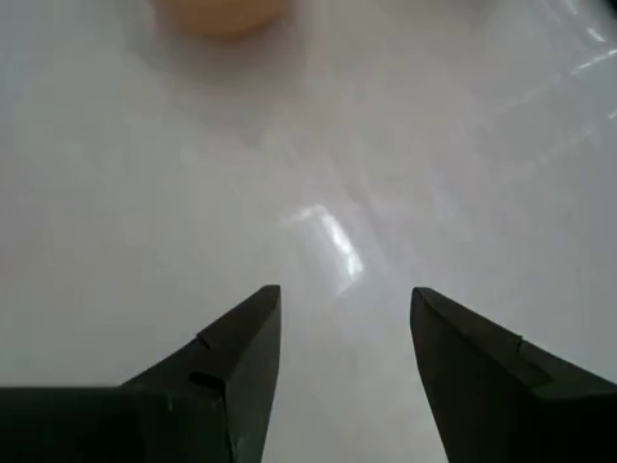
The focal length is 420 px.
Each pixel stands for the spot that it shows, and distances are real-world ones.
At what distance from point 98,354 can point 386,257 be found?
0.638 ft

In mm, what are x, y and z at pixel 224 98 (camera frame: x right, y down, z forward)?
(-62, -99, 312)

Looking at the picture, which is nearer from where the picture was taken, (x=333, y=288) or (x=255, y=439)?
(x=255, y=439)

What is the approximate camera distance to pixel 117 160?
29.4cm

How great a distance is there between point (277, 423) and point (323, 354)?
1.96 inches

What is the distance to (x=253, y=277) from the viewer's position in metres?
0.277

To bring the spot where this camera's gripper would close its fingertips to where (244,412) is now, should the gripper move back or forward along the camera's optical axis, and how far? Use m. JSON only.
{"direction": "back", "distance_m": 0.038}

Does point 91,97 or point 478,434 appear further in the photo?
point 91,97

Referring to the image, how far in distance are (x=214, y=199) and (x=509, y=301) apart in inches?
8.31

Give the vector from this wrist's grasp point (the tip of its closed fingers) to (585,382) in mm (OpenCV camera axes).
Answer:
(30, 2, -49)

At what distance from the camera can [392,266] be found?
0.927 ft

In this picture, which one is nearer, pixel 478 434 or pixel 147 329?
pixel 478 434

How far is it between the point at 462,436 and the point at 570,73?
0.350 metres

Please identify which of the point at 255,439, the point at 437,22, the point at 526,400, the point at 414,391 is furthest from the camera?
the point at 437,22

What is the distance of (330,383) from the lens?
260mm

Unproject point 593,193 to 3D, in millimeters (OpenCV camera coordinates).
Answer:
(207, -28, 303)

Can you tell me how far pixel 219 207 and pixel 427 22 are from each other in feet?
0.736

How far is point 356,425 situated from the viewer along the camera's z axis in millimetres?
254

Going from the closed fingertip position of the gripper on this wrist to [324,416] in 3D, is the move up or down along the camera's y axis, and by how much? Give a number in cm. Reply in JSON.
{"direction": "down", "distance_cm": 9.3}

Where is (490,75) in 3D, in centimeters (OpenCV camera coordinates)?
(14.2, -12.2, 32.8)

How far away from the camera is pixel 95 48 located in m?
0.317

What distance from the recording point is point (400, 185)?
29.9 cm

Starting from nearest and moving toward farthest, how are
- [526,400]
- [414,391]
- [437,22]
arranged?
1. [526,400]
2. [414,391]
3. [437,22]

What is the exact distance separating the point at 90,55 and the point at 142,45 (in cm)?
3.9

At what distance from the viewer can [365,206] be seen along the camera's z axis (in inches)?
11.56

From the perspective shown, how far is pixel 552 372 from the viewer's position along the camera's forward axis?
63mm

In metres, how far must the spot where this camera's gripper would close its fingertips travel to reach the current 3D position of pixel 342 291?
0.169
